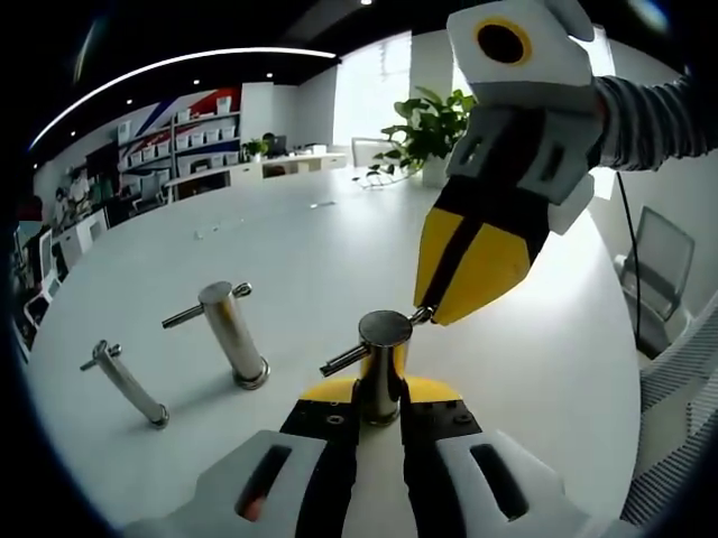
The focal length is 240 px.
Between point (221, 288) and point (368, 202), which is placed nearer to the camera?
point (221, 288)

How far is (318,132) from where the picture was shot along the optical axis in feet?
13.658

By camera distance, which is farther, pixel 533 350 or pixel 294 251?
pixel 294 251

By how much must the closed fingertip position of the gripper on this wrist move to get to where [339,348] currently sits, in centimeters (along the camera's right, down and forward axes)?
(-2.7, -0.8, 4.1)

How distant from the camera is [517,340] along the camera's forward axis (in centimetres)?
16.3

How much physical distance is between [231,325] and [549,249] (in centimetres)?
46.3

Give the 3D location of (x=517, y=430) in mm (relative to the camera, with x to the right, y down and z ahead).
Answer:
(84, 91, 97)

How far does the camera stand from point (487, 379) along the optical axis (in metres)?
0.133

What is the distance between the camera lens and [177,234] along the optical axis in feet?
1.116

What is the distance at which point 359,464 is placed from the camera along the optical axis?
0.288 feet

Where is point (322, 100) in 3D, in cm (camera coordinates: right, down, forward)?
(-102.7, -347.8, 375.5)

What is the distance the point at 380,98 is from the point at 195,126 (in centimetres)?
364.1

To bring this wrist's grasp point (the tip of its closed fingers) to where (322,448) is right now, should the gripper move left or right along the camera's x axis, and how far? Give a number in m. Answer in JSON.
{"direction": "left", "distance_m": 0.018}

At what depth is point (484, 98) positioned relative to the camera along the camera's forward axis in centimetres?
10.1

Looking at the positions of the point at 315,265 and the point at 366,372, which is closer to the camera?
the point at 366,372

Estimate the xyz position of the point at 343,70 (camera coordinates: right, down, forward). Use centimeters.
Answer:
(-54.2, -369.1, 309.7)

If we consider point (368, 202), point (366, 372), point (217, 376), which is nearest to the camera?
point (366, 372)

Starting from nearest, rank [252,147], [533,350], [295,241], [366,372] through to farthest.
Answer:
[366,372]
[533,350]
[295,241]
[252,147]

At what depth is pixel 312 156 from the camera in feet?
9.480

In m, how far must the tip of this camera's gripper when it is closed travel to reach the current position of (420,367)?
0.039

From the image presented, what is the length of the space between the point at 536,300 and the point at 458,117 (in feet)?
2.188

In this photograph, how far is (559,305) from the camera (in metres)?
0.201

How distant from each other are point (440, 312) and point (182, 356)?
0.592 ft

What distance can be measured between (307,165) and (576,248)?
11.032ft

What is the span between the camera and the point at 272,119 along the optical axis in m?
4.068

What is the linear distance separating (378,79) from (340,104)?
1.025 m

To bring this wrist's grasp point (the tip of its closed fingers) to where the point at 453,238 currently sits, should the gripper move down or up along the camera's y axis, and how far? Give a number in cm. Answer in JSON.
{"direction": "up", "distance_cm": 7.4}
